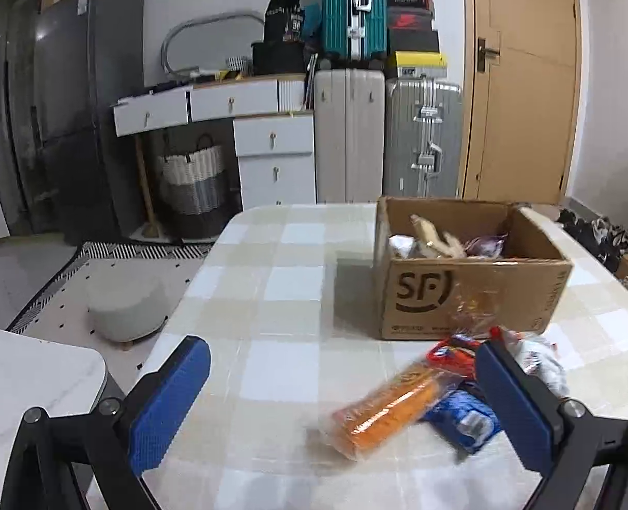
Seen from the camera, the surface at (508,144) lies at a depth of 2.19 metres.
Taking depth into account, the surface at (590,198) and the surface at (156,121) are 3.47 metres apart.
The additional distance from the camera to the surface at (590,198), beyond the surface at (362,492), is 1.88 metres.
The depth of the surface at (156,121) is 1.40 metres.
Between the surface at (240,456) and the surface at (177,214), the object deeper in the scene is the surface at (177,214).
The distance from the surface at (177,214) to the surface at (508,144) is 2.56 metres.
